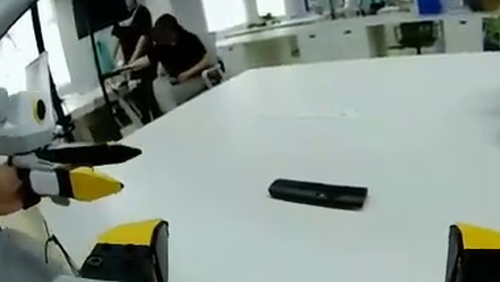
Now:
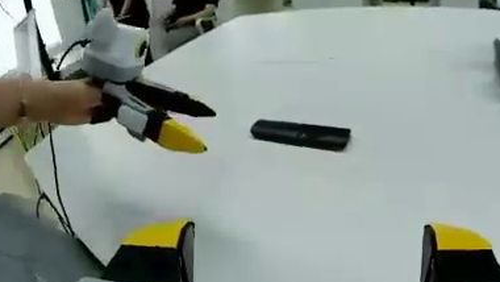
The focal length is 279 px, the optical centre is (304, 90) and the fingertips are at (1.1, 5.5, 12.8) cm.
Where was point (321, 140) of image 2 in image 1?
[339, 200]
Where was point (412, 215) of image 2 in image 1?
[429, 268]
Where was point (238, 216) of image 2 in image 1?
[257, 276]
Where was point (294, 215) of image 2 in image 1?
[314, 274]
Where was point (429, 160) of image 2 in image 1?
[444, 212]
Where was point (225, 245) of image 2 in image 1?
out of view
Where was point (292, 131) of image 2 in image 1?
[310, 190]
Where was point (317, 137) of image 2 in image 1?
[335, 197]
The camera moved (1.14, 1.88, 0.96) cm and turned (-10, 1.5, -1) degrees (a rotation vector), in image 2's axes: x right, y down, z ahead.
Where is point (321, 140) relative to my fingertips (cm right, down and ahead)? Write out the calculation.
Match in image 1: (339, 200)
Lens distortion: small
Corrected for the turn = (339, 200) rotated by (10, -1.5, 1) degrees = (329, 147)
Parallax in x = 329 - 321 = 8 px, too small to triangulate
Depth ~ 36.9 cm
Right of the camera = (x - centre x) * depth / focal length = (321 - 304) * 36.9 / 279 = 2.2 cm
Down from the camera = (y - centre y) * depth / focal length = (140 - 90) * 36.9 / 279 = 6.6 cm
Offset = (right, down, depth) - fingertips = (2.2, 6.6, 36.9) - (1.1, 5.5, 12.8) = (1.1, 1.1, 24.1) cm
Is that point where the fingertips would close? no
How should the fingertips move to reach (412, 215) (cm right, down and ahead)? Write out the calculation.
Match in image 1: (429, 268)
Lens distortion: too large to triangulate
Depth ~ 25.1 cm
Right of the camera ~ 11.1 cm
Down from the camera ~ 12.9 cm
Offset = (right, down, depth) - fingertips = (11.1, 12.9, 25.1) - (1.1, 5.5, 12.8) = (10.0, 7.4, 12.3) cm
Is that point where the fingertips would close? no
